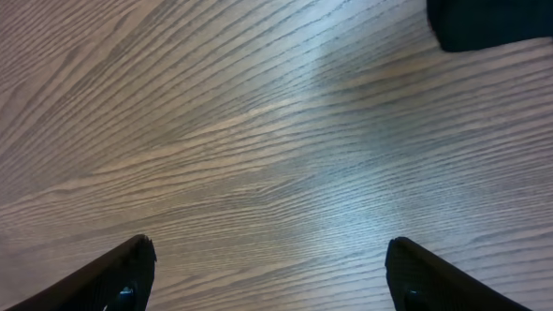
the black garment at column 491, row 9 side relative to gripper (left/right) = Right
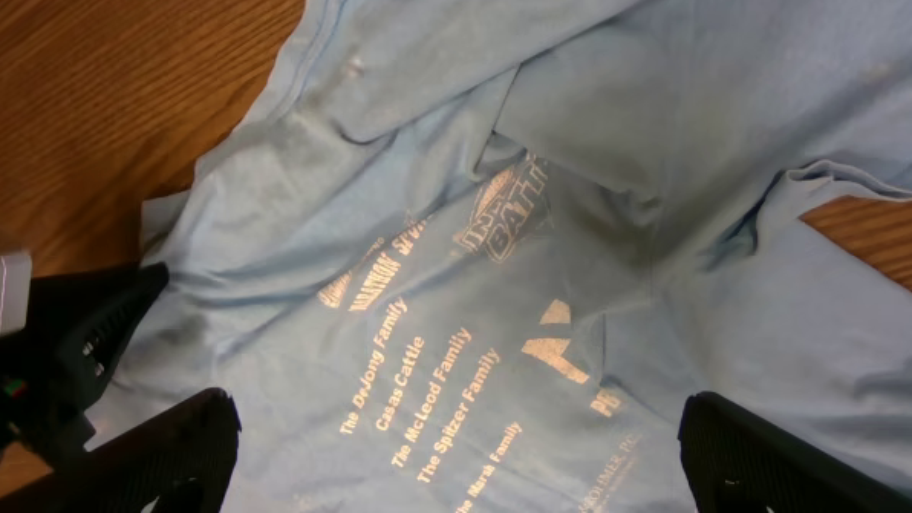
the T-shirt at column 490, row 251 side relative to gripper (left/right) = Right
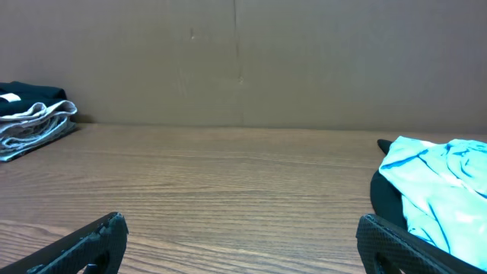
the blue cloth at column 437, row 172 side relative to gripper (left/right) = Right
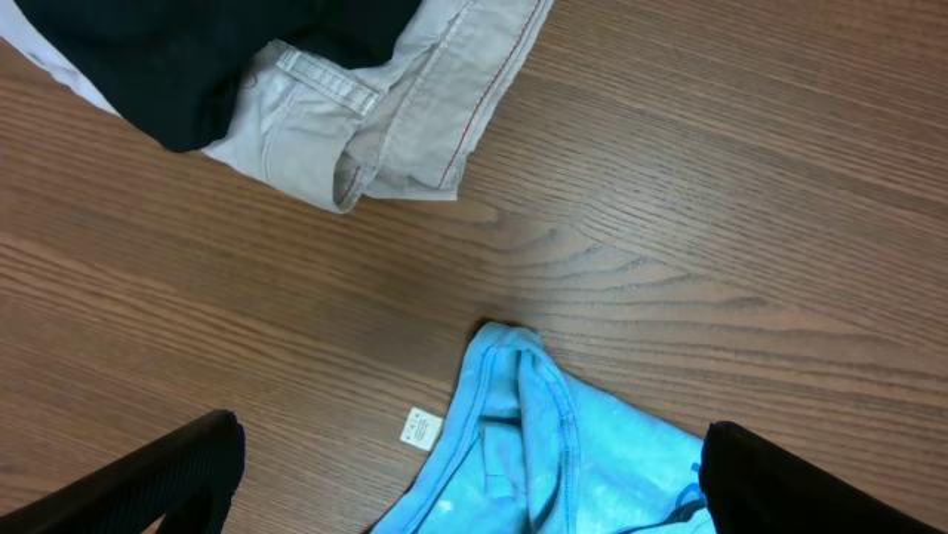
the tiny white tag side relative to gripper (left/right) = Left
